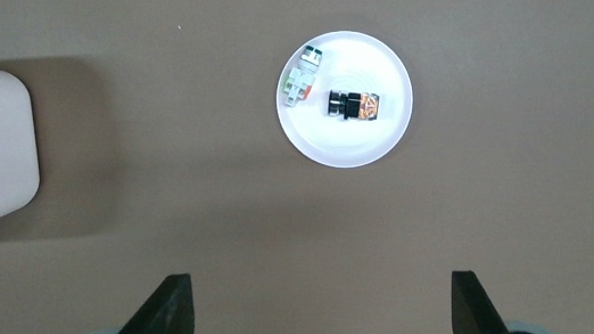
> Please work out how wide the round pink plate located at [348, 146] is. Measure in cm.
Roughly 18.7cm.
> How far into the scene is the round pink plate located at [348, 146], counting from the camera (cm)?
61.7cm from the camera.
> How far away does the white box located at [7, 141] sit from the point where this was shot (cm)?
About 55.5cm.
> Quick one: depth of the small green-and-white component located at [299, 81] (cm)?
Estimated at 57.9cm.
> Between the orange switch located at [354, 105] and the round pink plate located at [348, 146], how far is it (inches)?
My estimate is 2.5in.
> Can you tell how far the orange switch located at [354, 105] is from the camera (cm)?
58.8cm from the camera.
